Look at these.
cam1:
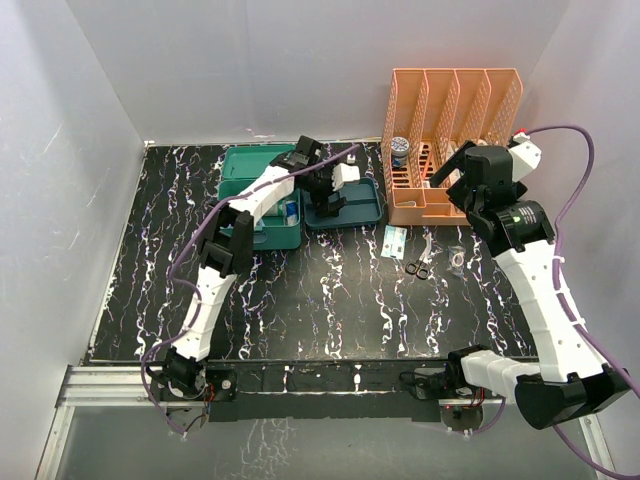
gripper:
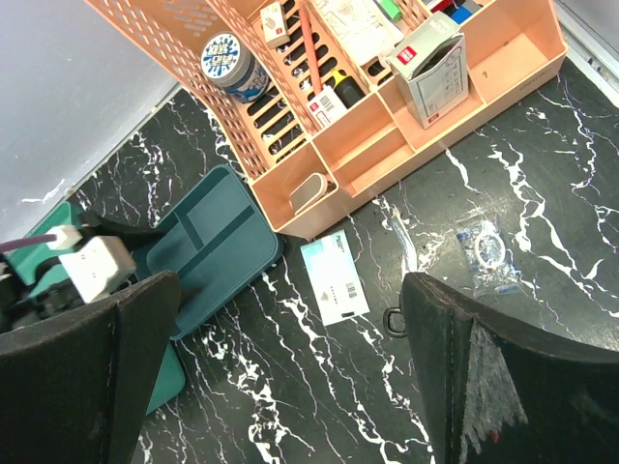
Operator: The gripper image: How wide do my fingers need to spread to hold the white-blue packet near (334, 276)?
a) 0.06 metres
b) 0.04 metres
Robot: a) 0.06 metres
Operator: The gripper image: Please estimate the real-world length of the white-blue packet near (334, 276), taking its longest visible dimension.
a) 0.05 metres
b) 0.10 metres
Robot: b) 0.10 metres
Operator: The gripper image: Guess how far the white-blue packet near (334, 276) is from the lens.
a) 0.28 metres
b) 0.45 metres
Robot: b) 0.45 metres
